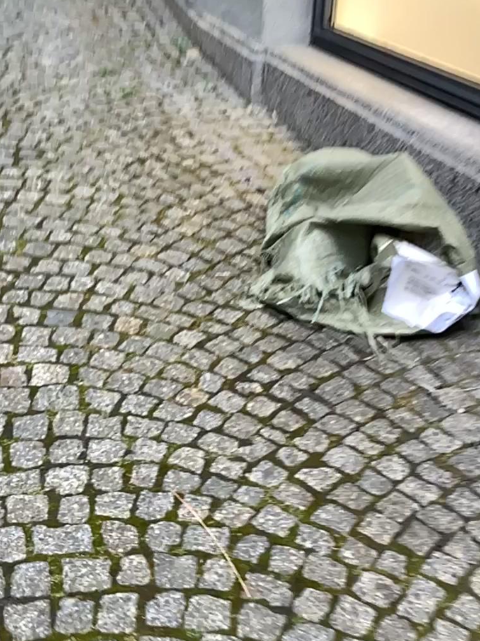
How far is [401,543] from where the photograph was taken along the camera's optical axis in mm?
1363

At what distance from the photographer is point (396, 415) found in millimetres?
1624

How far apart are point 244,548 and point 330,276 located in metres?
0.67

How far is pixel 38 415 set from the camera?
1.57 metres

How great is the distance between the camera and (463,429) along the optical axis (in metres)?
1.60

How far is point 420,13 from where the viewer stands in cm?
306

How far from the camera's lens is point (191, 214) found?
2239 millimetres

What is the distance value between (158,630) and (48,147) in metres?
1.59

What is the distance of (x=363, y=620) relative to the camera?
1243 mm

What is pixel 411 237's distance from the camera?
73.3 inches

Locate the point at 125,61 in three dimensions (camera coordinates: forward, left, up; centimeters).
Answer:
(318, 36, 81)

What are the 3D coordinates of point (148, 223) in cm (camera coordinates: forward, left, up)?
(219, 20, 21)

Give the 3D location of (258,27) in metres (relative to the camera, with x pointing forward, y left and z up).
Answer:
(3.05, -0.06, 0.89)

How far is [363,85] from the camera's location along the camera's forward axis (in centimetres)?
237

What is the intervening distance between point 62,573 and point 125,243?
3.11 ft

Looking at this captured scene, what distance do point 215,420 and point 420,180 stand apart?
2.10ft
